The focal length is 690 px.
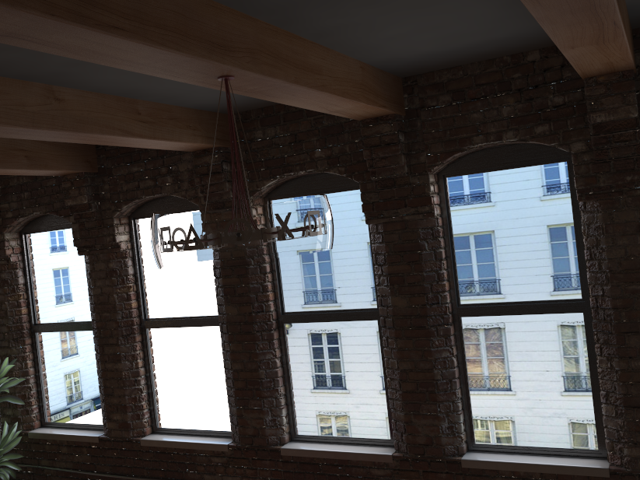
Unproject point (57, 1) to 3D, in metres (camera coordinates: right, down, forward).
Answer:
(-0.80, -0.72, 2.05)

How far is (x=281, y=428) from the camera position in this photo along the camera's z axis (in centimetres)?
561

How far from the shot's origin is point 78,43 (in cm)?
230

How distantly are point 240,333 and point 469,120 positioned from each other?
2.49m

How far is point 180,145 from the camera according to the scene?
5028mm

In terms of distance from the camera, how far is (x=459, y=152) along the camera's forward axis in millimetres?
4696

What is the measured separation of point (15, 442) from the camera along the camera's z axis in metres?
6.74

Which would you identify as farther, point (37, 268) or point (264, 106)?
point (37, 268)

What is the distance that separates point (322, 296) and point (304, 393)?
817 mm

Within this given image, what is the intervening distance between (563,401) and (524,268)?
927mm

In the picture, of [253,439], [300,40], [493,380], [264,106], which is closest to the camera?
[300,40]

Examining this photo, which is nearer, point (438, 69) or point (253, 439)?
point (438, 69)

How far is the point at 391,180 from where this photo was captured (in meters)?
4.88

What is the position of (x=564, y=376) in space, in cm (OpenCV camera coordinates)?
(164, 92, 470)

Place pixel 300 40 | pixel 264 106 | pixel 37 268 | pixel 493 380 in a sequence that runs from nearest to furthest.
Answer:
1. pixel 300 40
2. pixel 493 380
3. pixel 264 106
4. pixel 37 268

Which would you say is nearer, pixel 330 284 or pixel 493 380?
pixel 493 380

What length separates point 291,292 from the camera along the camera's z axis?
5.63 meters

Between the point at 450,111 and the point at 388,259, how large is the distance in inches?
44.7

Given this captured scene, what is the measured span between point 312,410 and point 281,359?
1.56ft

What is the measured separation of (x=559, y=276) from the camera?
470 cm

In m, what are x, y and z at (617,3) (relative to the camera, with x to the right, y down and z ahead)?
(1.11, -0.89, 2.60)

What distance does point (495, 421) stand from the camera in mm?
4933

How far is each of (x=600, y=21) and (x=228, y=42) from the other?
1535mm
